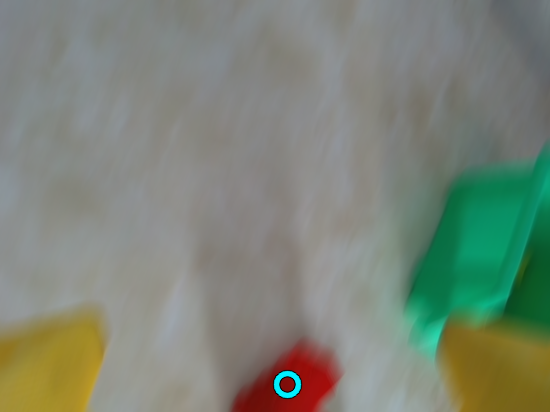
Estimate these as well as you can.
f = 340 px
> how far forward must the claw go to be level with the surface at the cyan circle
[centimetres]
approximately 7.1 cm
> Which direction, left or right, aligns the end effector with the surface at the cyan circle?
right
